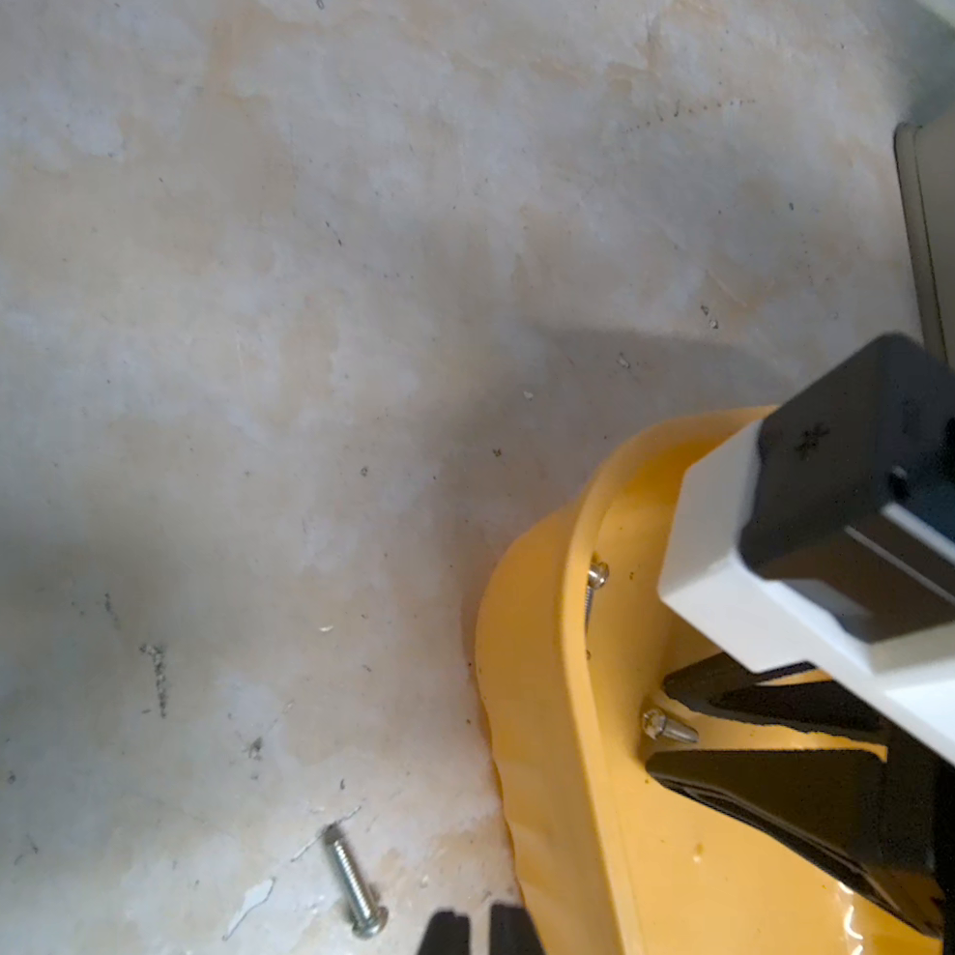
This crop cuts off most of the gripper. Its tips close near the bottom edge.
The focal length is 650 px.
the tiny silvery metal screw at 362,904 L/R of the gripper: left
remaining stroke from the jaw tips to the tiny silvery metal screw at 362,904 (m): 0.046
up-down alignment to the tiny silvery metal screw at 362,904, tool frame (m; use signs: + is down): 0.054
